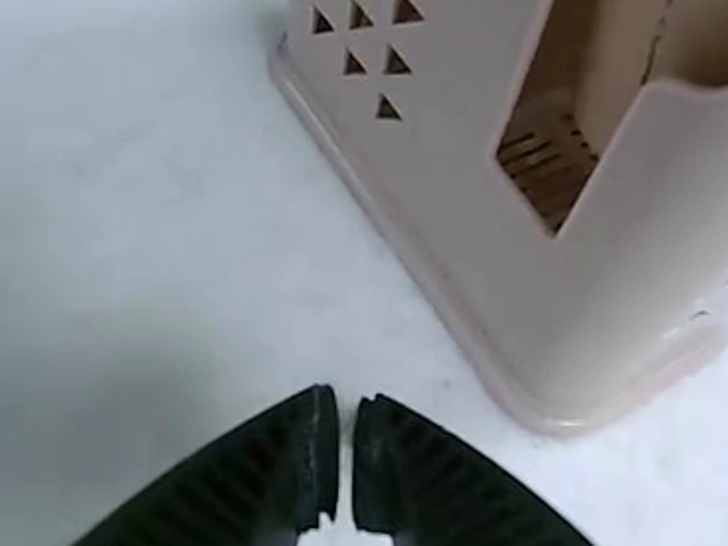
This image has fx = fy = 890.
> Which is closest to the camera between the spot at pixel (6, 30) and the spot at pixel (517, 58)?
The spot at pixel (517, 58)
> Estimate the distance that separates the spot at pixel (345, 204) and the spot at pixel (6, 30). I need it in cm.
Roughly 11.0 cm
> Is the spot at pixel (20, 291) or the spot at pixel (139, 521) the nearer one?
The spot at pixel (139, 521)
